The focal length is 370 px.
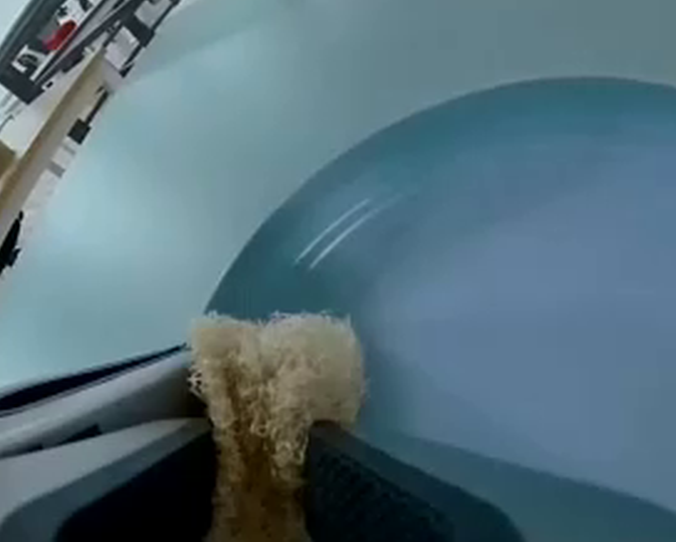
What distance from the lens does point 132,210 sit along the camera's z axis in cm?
28.4

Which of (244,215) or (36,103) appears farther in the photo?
(36,103)

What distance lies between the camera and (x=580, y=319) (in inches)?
4.76

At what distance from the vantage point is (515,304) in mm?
133

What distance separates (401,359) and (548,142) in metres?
0.102

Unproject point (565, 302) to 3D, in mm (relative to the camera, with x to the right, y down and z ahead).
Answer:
(80, 12, 125)

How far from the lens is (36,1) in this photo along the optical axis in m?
0.778

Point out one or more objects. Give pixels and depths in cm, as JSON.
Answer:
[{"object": "tan sponge", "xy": [267, 431], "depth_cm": 10.3}]

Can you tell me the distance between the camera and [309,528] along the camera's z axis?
0.337ft

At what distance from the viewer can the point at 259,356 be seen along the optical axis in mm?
106

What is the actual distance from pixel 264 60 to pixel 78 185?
28.0 centimetres

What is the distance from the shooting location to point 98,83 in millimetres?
862

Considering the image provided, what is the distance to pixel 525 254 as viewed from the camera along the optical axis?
0.137 metres

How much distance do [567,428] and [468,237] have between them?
77 mm

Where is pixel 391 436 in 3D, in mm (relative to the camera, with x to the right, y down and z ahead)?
(20, 59, 131)

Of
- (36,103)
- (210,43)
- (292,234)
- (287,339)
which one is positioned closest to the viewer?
(287,339)

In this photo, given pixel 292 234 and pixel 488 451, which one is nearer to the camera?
pixel 488 451

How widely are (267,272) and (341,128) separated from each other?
0.111 meters
